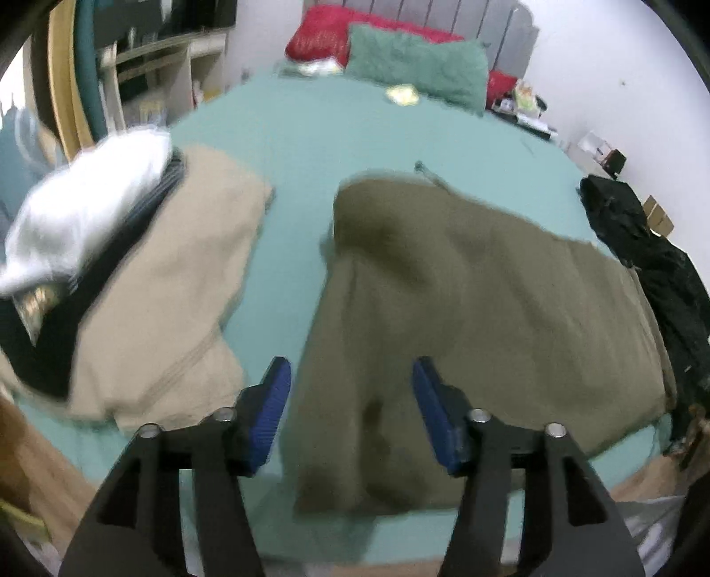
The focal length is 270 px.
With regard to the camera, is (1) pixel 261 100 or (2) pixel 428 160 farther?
(1) pixel 261 100

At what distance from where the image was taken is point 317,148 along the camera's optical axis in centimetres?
43.1

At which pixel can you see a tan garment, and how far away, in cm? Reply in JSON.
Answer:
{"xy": [178, 288], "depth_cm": 18.7}

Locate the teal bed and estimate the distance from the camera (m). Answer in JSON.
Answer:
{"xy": [332, 133], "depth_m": 0.477}

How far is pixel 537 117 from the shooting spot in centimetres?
91.8

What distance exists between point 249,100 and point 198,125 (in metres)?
0.199

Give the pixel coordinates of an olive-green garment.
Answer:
(466, 311)

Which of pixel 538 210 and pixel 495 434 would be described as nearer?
pixel 495 434

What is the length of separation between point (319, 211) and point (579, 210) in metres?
0.702

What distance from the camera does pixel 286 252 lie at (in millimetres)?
281

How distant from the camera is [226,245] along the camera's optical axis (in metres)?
0.236

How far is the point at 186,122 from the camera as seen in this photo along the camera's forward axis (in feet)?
1.567

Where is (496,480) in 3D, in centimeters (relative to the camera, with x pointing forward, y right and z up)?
(4.6, 3.5, -4.4)

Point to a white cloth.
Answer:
[84,209]

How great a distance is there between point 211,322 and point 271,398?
0.141m

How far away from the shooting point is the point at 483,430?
6.5 cm

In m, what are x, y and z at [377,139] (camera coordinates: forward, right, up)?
(0.491, 0.057, 0.308)

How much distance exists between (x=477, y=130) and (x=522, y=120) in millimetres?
511

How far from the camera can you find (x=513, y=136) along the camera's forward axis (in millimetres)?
776

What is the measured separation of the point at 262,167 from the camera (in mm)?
371

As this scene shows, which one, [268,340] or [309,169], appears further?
[309,169]
